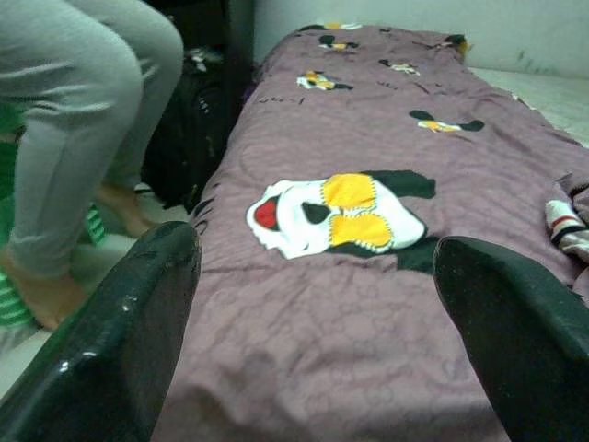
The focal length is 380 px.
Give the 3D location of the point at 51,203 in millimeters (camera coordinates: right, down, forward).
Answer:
(-387, -26, 594)

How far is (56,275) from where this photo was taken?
705 mm

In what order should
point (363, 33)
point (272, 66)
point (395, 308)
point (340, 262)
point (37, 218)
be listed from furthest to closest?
point (363, 33), point (272, 66), point (37, 218), point (340, 262), point (395, 308)

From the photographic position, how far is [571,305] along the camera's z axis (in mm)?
63

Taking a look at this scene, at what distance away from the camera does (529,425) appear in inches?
2.62

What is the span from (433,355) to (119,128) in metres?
0.543

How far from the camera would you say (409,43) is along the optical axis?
130.7 cm

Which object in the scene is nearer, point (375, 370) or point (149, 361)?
point (149, 361)

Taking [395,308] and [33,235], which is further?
[33,235]

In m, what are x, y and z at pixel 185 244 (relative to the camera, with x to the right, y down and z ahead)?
(-0.026, 0.006, 0.088)

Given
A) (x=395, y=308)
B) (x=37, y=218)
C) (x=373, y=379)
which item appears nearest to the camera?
(x=373, y=379)

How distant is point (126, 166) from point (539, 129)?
2.942 ft

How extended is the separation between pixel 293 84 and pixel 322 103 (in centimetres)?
14.9

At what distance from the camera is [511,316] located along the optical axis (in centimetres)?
6.9

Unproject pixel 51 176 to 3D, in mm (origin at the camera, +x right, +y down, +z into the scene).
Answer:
(-370, -65, 566)

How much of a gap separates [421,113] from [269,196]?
0.490 meters

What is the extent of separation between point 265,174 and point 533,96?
994 millimetres

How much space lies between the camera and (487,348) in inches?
3.09

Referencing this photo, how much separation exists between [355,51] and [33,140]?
3.134 feet

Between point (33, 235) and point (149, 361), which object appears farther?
point (33, 235)

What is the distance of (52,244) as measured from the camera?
2.125 ft

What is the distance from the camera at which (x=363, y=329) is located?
25.4 cm

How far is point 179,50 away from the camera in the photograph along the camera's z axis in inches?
29.72
